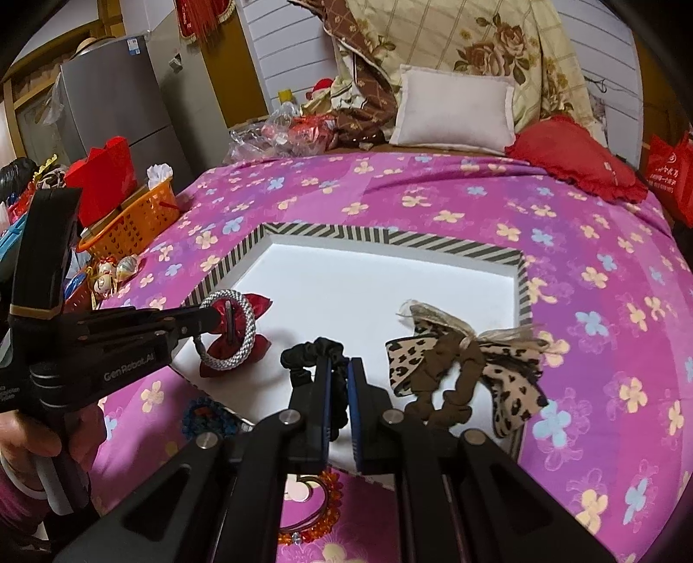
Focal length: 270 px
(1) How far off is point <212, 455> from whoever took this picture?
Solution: It's 54 mm away.
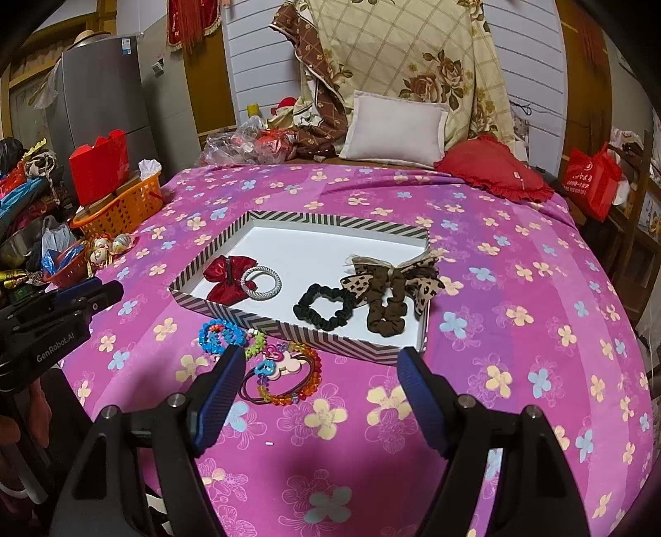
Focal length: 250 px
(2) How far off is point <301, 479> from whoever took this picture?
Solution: It's 165 mm away.
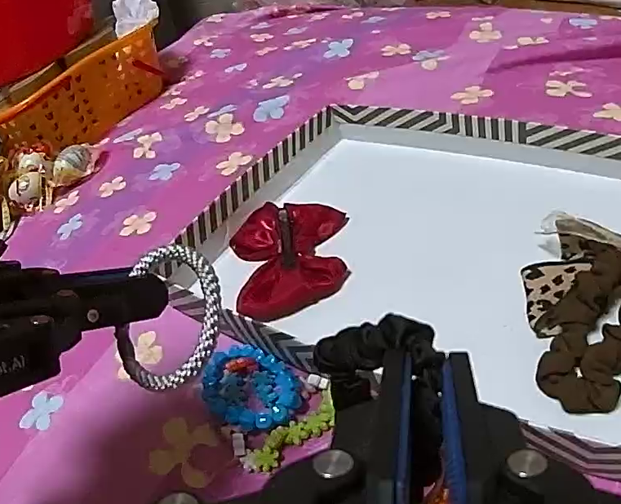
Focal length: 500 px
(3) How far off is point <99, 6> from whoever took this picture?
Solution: It's 1284 mm away.
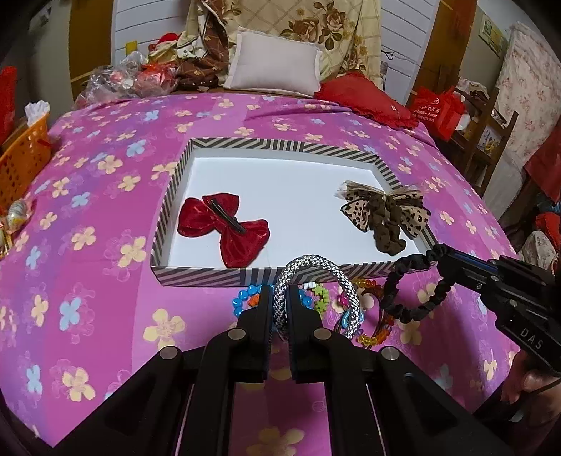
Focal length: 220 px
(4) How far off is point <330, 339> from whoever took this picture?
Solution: It's 74 mm away.
